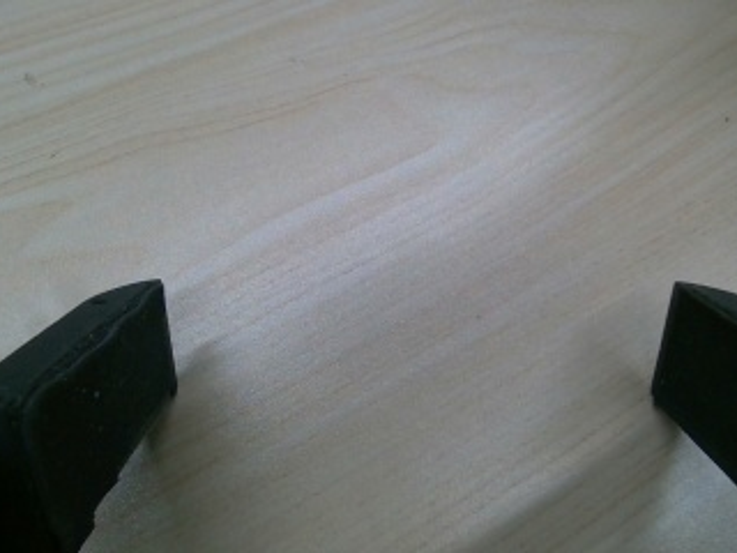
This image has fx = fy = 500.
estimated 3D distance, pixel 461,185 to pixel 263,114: 5.7 centimeters
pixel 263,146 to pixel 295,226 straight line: 2.6 centimeters
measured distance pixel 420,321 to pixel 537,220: 4.1 centimeters
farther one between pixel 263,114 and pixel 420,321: pixel 263,114
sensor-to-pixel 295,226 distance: 12.3 centimeters
